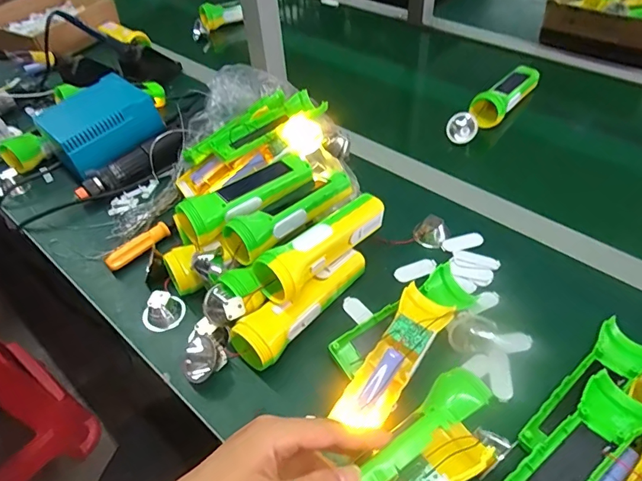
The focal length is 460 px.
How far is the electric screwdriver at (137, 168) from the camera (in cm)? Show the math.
Edges: (74, 193), (186, 131)
Real size parallel to the image plane ≈ 18.2 cm
Size in the image = sqrt((186 - 74)^2 + (193 - 131)^2) = 128 px
Distance = focal length * real size / size in the image = 460 * 18.2 / 128 = 65.4 cm
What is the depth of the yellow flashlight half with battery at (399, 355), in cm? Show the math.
Edges: (431, 299), (350, 427)
Real size parallel to the image plane ≈ 13.9 cm
Size in the image = sqrt((431 - 350)^2 + (427 - 299)^2) = 151 px
Distance = focal length * real size / size in the image = 460 * 13.9 / 151 = 42.3 cm
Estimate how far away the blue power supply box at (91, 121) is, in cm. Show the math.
Edges: (55, 153), (149, 95)
Real size parallel to the image plane ≈ 16.2 cm
Size in the image = sqrt((149 - 55)^2 + (153 - 95)^2) = 110 px
Distance = focal length * real size / size in the image = 460 * 16.2 / 110 = 67.7 cm
